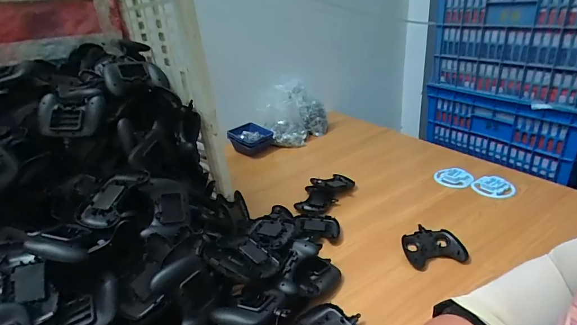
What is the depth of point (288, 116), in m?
1.272
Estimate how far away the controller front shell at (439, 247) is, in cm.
73.4
